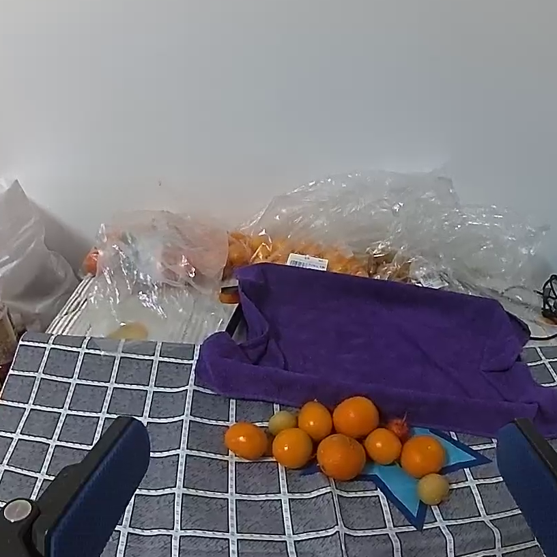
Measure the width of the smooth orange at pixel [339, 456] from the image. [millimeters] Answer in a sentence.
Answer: A gripper closing on the smooth orange at pixel [339, 456] needs an opening of about 40mm.
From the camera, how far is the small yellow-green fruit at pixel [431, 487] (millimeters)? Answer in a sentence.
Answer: From the viewpoint of this photo, the small yellow-green fruit at pixel [431, 487] is 307mm away.
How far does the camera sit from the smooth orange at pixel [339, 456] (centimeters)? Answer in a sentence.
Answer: The distance between the lens and the smooth orange at pixel [339, 456] is 31.8cm.
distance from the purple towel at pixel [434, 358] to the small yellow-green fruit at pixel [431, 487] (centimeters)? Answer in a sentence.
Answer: The vector from the purple towel at pixel [434, 358] to the small yellow-green fruit at pixel [431, 487] has a length of 18.7cm.
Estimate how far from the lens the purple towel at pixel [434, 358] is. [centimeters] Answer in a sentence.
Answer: The camera is separated from the purple towel at pixel [434, 358] by 46.9cm.
